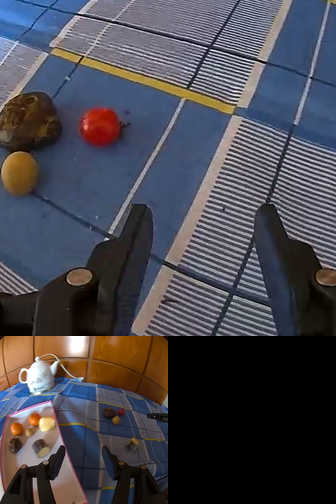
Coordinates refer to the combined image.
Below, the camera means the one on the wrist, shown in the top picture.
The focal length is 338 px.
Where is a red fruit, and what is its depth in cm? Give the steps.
Position in the image: (101, 125)
Edges: (85, 111), (115, 141)
Size in pixels = sqrt((115 - 85)^2 + (141 - 111)^2) = 42 px
Real size: about 2.8 cm
Depth = focal length * real size / size in pixels = 338 * 2.8 / 42 = 22.5 cm
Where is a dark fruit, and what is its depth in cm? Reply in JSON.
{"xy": [28, 121], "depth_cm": 20.4}
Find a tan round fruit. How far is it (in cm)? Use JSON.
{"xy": [20, 174], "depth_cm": 18.7}
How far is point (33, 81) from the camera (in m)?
0.251
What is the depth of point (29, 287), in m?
0.165
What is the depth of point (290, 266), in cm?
8.4
